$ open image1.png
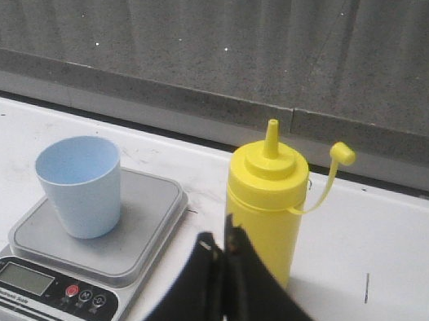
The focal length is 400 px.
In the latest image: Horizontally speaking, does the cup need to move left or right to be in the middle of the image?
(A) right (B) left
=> (A)
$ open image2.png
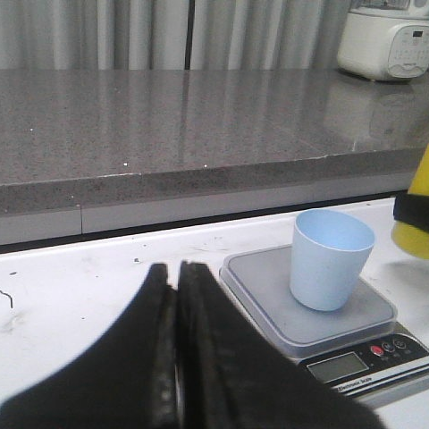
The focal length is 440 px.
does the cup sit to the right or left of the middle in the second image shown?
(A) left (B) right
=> (B)
